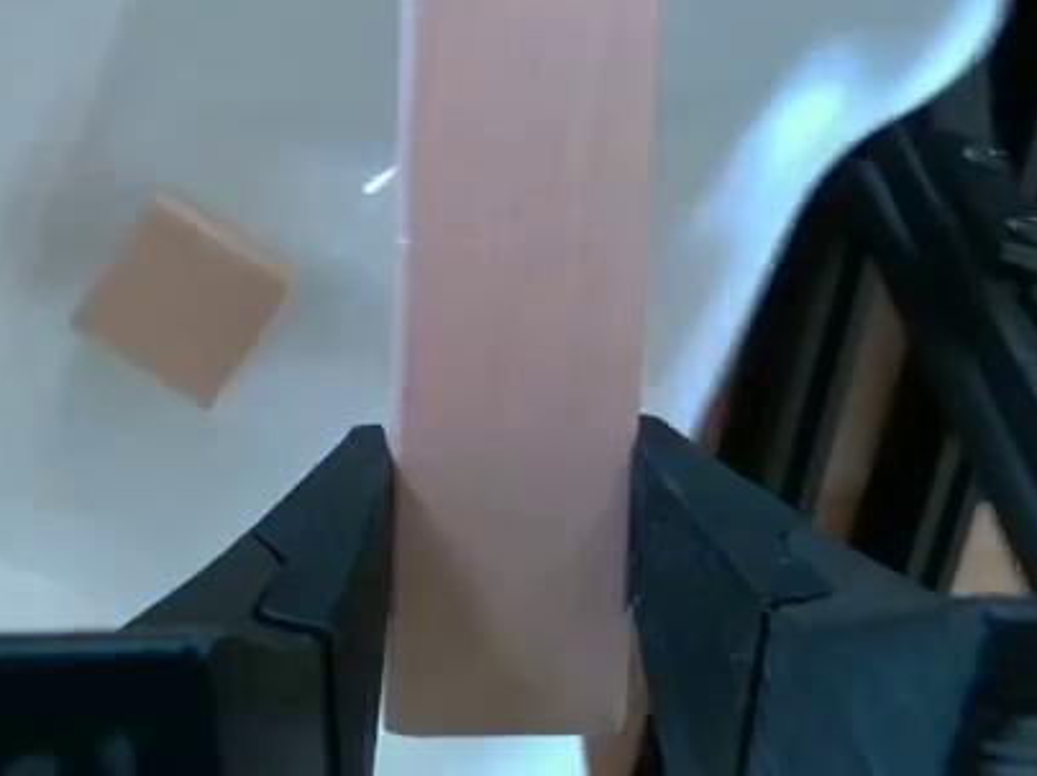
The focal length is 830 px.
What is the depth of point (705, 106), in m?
0.194
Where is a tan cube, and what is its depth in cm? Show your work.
Location: (177, 300)
Opposite edges: (140, 367), (229, 229)
Span in pixels = sqrt((229 - 140)^2 + (367 - 229)^2) = 164 px
Real span ≈ 3.3 cm
Distance = focal length * real span / span in pixels = 830 * 3.3 / 164 = 16.7 cm
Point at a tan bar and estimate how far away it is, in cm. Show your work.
Location: (518, 190)
Opposite edges: (399, 290), (645, 297)
Span in pixels = sqrt((645 - 399)^2 + (297 - 290)^2) = 246 px
Real span ≈ 3.0 cm
Distance = focal length * real span / span in pixels = 830 * 3.0 / 246 = 10.1 cm
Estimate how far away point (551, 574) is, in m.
0.102
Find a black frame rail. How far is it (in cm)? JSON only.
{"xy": [1017, 370], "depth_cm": 15.8}
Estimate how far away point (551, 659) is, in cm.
10.3
